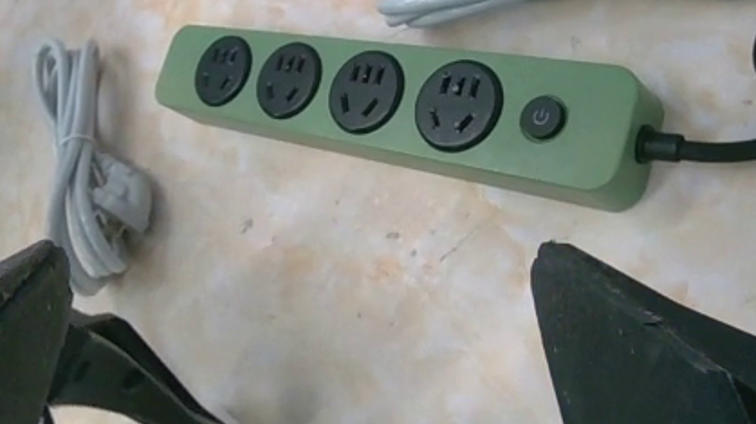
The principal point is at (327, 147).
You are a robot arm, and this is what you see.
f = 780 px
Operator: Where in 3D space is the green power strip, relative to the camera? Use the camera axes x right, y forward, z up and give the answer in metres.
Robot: (0.033, 0.311, 0.016)
